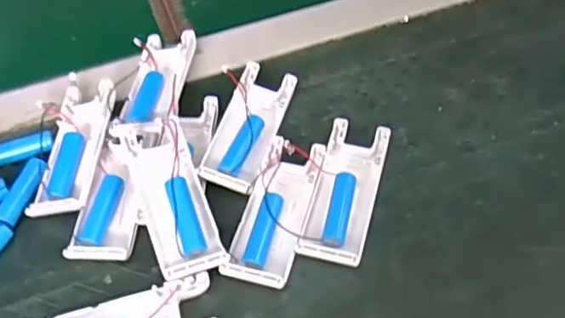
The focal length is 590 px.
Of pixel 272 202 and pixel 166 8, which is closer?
pixel 272 202

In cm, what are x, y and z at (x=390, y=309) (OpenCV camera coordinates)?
(6.2, 8.6, 33.7)

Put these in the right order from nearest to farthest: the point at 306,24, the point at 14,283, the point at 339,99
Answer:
the point at 14,283 < the point at 339,99 < the point at 306,24

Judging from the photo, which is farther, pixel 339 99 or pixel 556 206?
pixel 339 99

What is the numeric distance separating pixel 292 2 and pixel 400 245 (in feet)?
0.813

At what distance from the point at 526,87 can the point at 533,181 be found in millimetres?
82

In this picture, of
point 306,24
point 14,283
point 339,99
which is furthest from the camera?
point 306,24

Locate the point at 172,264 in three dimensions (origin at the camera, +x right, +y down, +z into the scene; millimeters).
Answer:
(-64, 62, 344)

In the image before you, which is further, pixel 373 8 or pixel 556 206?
pixel 373 8

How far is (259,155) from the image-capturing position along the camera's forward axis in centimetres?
39.9

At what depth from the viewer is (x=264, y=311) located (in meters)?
0.343

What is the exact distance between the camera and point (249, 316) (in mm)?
341

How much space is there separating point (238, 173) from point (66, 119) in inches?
5.30

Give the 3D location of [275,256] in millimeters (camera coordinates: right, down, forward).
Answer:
(-4, 59, 358)

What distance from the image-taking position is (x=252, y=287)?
0.352 metres

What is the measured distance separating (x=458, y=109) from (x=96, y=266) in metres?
0.269

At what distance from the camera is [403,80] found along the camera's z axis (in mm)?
444

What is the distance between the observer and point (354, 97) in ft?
1.427

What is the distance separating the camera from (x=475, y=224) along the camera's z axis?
368mm

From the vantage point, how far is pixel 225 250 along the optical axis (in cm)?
35.5

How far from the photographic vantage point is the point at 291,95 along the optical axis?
0.431 m

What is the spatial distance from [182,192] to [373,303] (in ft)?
0.433

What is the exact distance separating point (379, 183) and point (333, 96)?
0.083m
